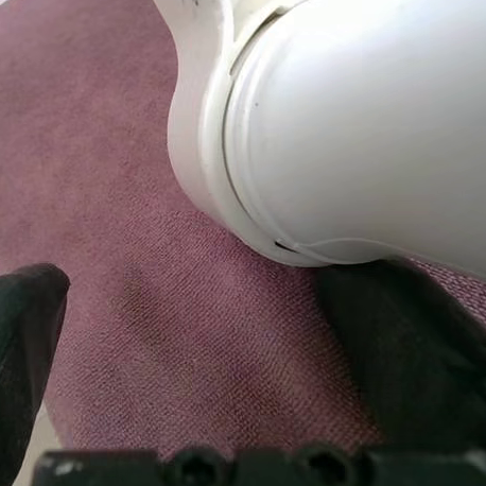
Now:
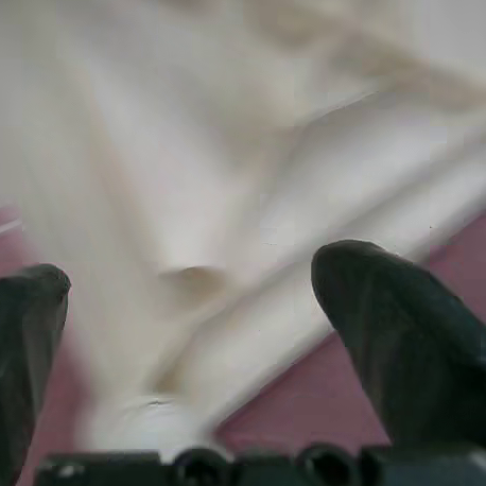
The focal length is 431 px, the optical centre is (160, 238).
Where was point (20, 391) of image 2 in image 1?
on the gripper
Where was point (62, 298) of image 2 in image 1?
on the gripper
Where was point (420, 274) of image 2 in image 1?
on the gripper
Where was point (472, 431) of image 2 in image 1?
on the gripper
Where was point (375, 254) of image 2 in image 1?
on the gripper
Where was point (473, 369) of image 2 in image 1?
on the gripper
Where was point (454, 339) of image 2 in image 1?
on the gripper
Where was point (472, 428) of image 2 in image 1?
on the gripper
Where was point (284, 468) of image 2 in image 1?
on the gripper
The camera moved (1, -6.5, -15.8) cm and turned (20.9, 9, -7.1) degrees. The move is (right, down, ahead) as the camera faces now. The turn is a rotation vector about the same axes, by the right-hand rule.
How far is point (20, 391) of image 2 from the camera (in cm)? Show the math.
Match in image 1: it moves with the camera, so can't triangulate
Depth by eye ≈ 7.1 cm
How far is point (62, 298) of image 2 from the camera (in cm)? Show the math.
Match in image 1: it moves with the camera, so can't triangulate
Depth by eye ≈ 9.7 cm
